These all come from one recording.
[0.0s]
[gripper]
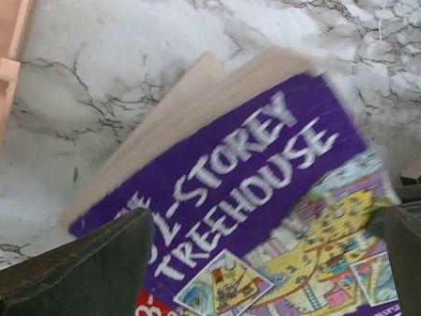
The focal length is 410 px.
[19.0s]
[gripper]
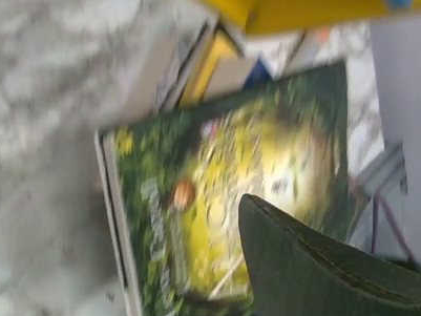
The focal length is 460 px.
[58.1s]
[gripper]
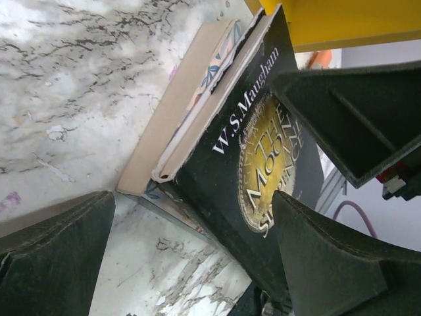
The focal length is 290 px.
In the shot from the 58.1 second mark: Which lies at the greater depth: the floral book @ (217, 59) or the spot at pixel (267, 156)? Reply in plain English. Probably the spot at pixel (267, 156).
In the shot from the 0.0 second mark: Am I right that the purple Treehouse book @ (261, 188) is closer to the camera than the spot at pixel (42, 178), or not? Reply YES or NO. YES
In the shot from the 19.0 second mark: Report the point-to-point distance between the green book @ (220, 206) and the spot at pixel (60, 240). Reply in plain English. About 112 millimeters apart.
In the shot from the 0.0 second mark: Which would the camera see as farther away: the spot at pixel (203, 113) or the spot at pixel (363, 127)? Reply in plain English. The spot at pixel (363, 127) sits farther back.
